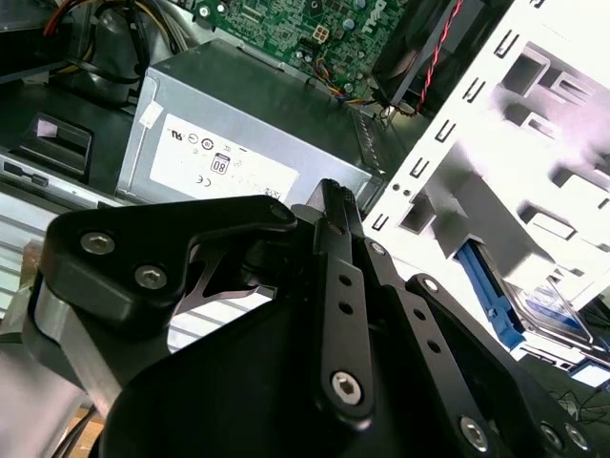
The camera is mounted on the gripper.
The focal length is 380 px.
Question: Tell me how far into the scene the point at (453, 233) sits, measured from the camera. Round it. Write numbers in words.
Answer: Fifteen inches

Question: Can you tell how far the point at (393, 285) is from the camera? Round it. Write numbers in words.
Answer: Four inches

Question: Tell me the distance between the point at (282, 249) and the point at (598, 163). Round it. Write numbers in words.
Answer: Fifteen inches

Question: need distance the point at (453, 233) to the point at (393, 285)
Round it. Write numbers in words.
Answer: Twelve inches

